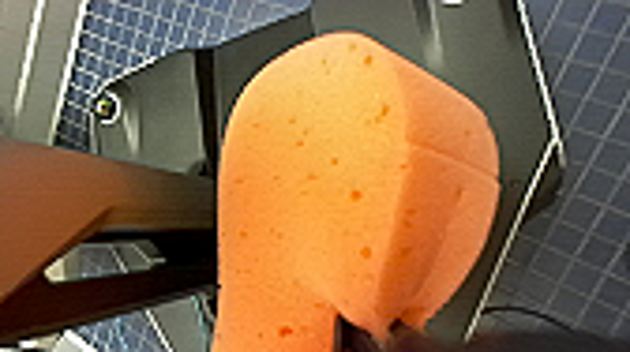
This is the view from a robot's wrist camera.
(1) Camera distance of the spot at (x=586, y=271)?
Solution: That's 54.2 cm.
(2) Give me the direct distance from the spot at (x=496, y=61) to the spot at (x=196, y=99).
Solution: Roughly 39.7 cm.
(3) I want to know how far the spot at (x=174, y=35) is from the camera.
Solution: Roughly 82.5 cm from the viewpoint.
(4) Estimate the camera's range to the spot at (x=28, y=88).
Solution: Estimated at 88.1 cm.
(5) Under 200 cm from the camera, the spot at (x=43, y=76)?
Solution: yes
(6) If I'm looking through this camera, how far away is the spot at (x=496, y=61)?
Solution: The camera is 35.9 cm from the spot at (x=496, y=61).
